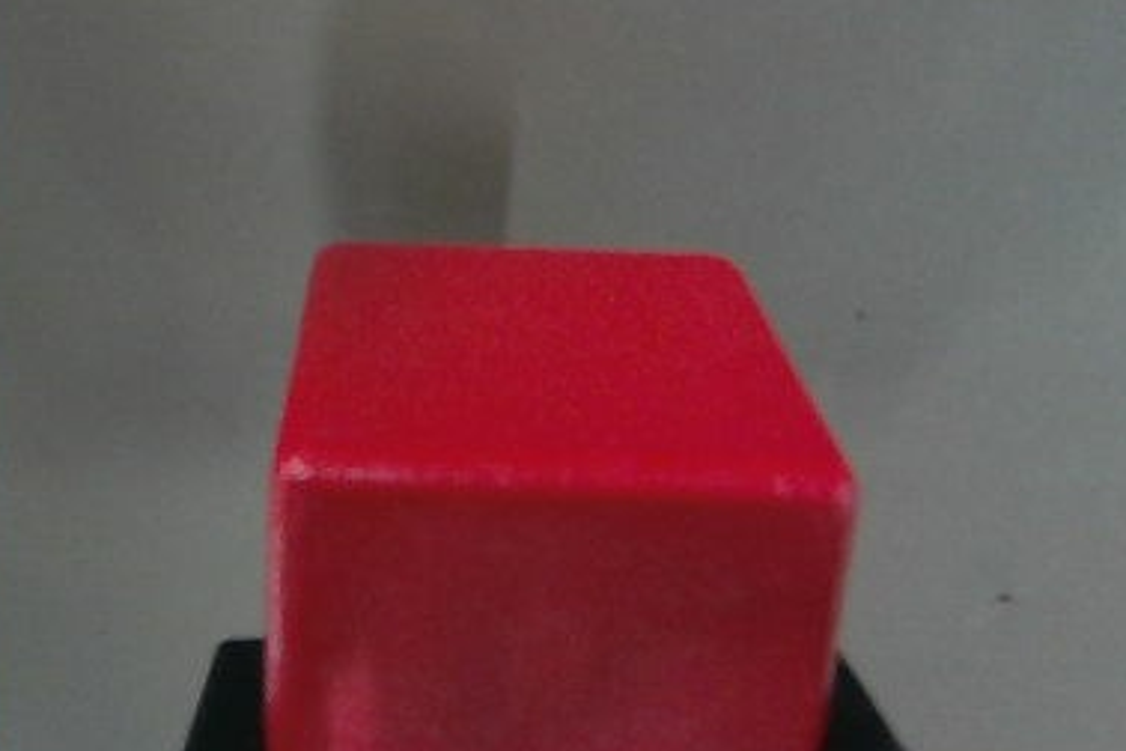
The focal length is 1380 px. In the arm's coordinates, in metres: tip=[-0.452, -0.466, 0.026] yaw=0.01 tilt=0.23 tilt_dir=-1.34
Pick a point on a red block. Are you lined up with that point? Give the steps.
Red block: at (567, 490)
Going straight down, the gripper lands at: (481, 529)
Offset right in the picture ~ 0.001 m
Offset up in the picture ~ 0.047 m
Picture right, in the arm's axes = (cos(yaw), sin(yaw)) = (cos(0.01), sin(0.01)) = (1.000, 0.010)
Picture up, in the arm's axes = (-sin(yaw), cos(yaw)) = (-0.010, 1.000)
Move = offset right * picture right + offset up * picture up = 0.001 * (1.000, 0.010) + 0.047 * (-0.010, 1.000) = (0.001, 0.047) m
New position = tip + move = (-0.452, -0.466) + (0.001, 0.047) = (-0.451, -0.419) m
Length of the move = sqrt(0.001**2 + 0.047**2) = 0.047 m
Lined up (within 0.02 m)? 0.047 >= 0.02, so no
